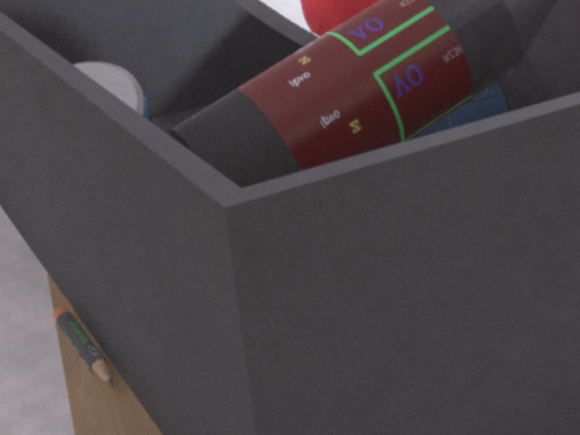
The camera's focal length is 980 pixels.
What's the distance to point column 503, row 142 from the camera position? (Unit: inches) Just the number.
14.4

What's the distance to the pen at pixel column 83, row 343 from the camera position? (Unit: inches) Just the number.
22.2

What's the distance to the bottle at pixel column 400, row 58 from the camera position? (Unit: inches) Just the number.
20.1

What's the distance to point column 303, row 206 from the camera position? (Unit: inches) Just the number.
13.2

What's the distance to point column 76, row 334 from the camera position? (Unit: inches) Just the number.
22.6

